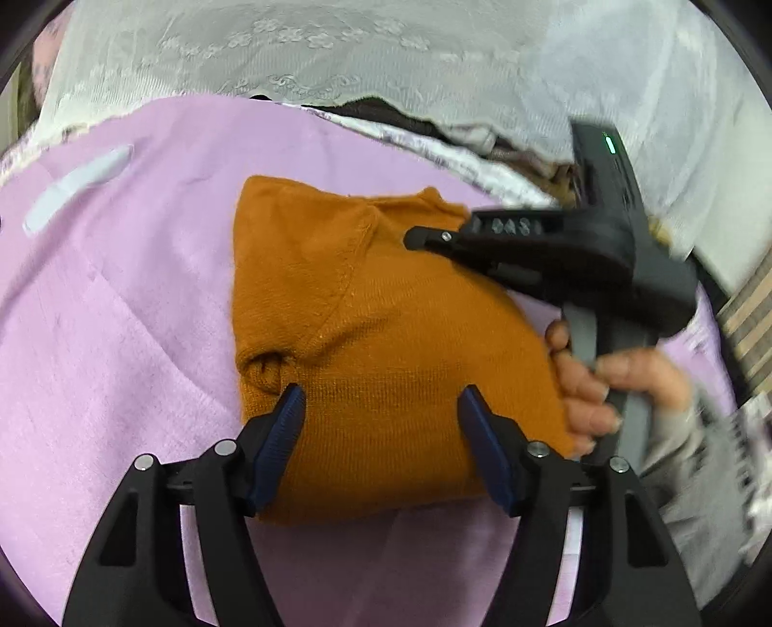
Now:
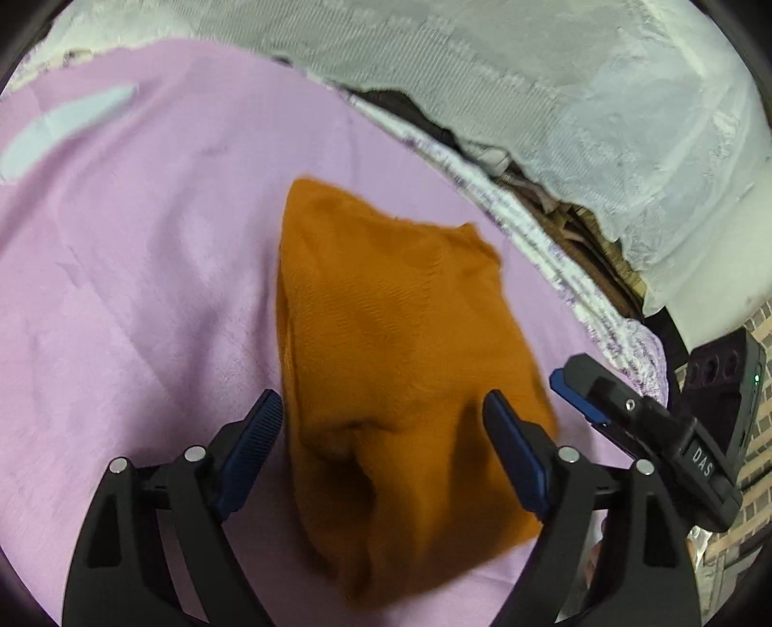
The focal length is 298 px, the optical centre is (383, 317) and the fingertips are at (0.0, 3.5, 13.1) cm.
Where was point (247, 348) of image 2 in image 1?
[225, 310]
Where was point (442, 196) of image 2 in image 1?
[420, 176]
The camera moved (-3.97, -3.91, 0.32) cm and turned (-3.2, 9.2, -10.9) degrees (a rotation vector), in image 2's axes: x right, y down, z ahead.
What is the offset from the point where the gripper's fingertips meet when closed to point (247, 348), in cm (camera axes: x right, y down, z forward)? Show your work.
In image 1: (225, 310)
Lens distortion: too large to triangulate
Estimated depth: about 11.4 cm
Right of the camera: about -5.7 cm
Down from the camera: about 1.3 cm
Offset = (right, down, depth) - fingertips = (-5.7, 1.3, 11.4) - (0.0, 3.5, 13.1) = (-5.7, -2.2, -1.7) cm
Between the fingers? no
